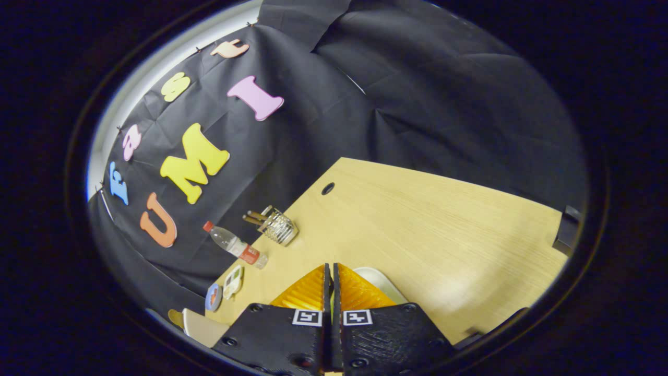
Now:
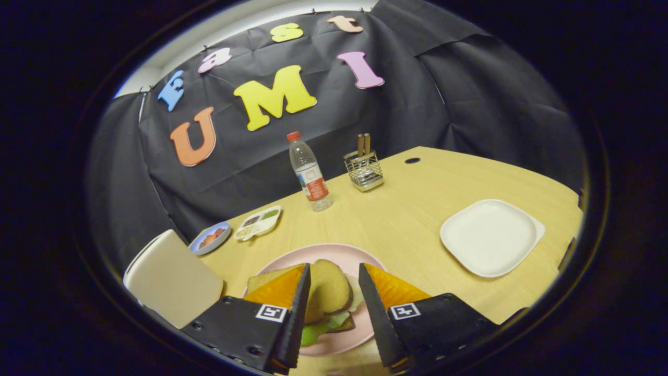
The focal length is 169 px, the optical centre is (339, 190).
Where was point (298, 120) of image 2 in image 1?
[223, 178]
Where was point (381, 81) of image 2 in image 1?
[280, 101]
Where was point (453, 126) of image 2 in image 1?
[380, 111]
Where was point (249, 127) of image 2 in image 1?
[190, 201]
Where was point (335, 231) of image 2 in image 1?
[271, 290]
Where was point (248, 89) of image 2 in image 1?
[169, 166]
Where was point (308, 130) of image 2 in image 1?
[236, 185]
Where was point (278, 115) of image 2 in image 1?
[205, 181]
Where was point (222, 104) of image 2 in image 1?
[159, 187]
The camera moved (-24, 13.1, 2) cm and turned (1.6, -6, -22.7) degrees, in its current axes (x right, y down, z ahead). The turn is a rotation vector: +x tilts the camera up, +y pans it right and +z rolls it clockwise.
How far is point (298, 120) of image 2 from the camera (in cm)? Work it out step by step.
Match in image 1: (223, 178)
Lens distortion: too large to triangulate
Estimated depth ~ 72.1 cm
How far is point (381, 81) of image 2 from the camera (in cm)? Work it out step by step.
Match in image 1: (280, 101)
Lens distortion: too large to triangulate
Estimated depth ~ 70.9 cm
